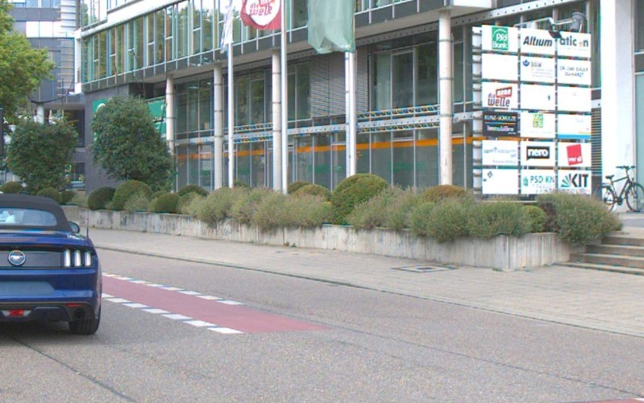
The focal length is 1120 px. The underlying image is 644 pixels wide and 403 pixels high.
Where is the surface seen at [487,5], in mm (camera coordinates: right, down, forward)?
(5104, -5802, 35205)

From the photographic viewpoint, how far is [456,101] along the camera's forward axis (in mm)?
35578

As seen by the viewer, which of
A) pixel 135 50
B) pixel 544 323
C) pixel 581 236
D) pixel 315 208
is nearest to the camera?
pixel 544 323

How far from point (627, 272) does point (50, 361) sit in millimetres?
11816

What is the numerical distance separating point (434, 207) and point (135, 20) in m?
37.7

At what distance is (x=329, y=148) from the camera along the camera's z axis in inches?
1746

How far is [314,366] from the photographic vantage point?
9.78 m

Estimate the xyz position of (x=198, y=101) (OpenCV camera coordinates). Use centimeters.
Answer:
(-604, -468, 5435)

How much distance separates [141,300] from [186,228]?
16748 millimetres

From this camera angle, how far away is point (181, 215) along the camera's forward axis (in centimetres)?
3281

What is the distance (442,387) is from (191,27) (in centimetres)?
4336

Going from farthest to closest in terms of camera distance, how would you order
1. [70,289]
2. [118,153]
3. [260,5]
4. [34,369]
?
[118,153], [260,5], [70,289], [34,369]

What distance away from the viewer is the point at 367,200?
24.3 meters

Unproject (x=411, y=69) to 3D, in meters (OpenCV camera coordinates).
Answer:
(3.29, -4.68, 41.90)

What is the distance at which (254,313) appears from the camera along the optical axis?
14.0 m

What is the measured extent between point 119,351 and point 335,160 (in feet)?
118

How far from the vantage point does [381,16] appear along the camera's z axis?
123 feet

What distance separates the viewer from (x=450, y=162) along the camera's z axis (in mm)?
35381

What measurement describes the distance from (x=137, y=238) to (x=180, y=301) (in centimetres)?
1868

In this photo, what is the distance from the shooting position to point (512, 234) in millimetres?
19912

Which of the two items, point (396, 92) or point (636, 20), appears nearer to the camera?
point (636, 20)

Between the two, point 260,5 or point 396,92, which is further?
point 396,92

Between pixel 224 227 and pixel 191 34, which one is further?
pixel 191 34
